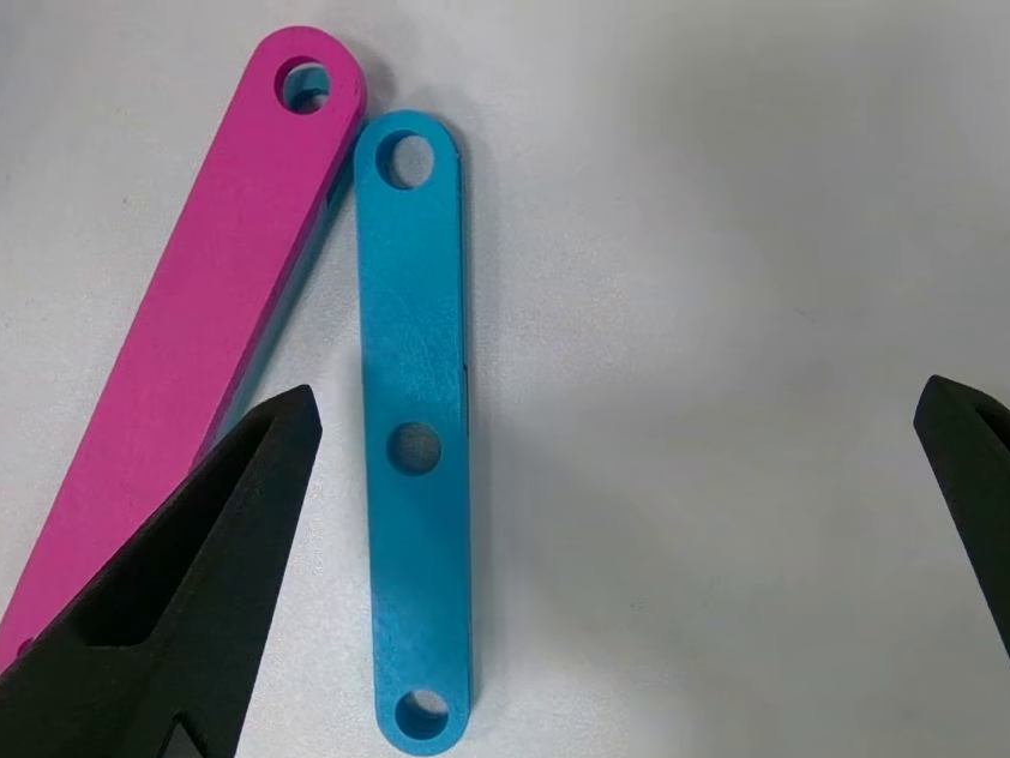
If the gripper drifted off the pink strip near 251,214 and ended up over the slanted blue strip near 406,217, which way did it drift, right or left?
right

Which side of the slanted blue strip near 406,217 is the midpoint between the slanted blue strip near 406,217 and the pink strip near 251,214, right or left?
left

